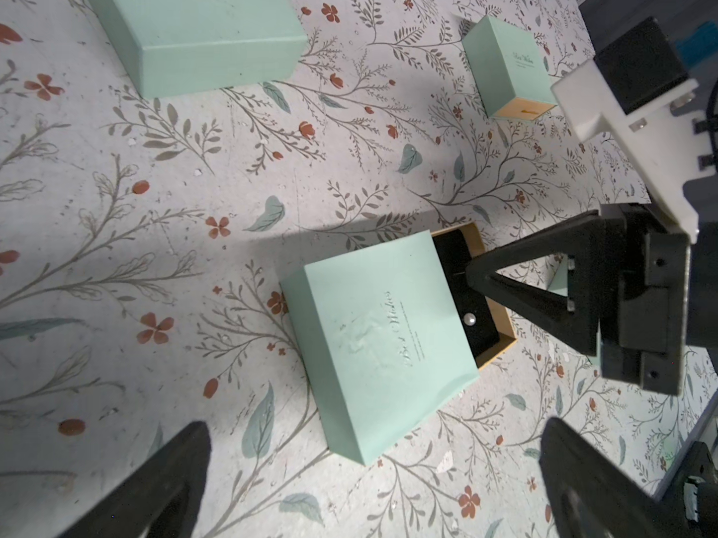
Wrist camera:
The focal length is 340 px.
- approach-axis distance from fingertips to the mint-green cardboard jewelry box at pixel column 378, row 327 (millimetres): 76
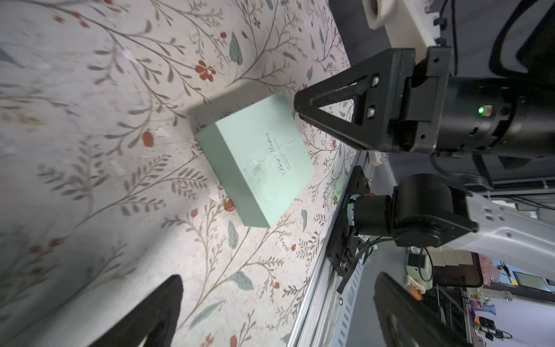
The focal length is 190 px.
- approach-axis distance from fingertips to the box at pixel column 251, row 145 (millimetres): 90
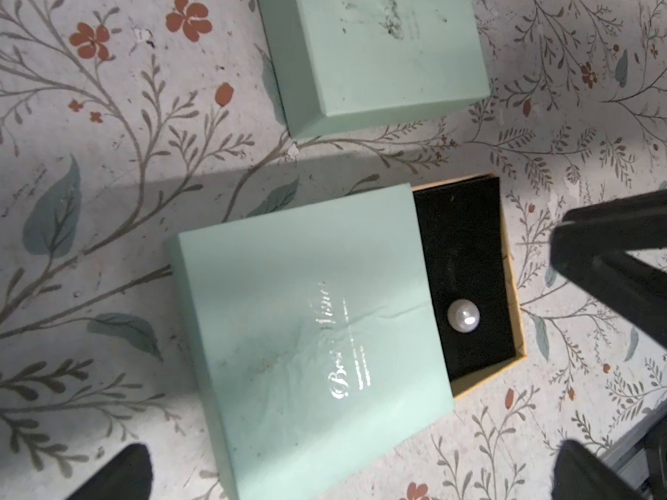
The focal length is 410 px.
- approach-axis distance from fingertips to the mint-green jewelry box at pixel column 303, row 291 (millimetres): 56
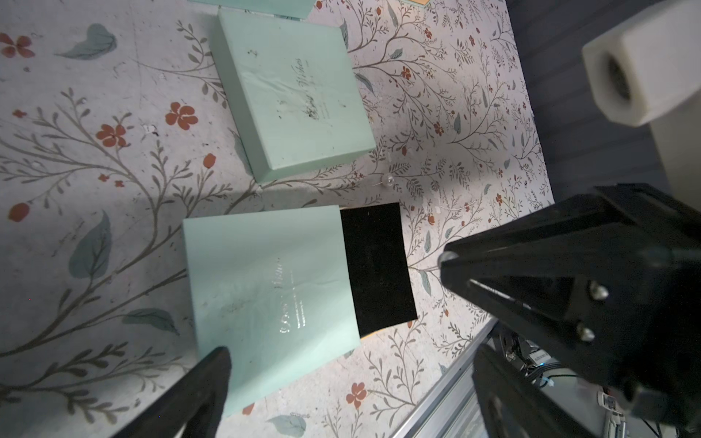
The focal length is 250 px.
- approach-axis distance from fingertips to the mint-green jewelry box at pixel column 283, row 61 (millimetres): 125
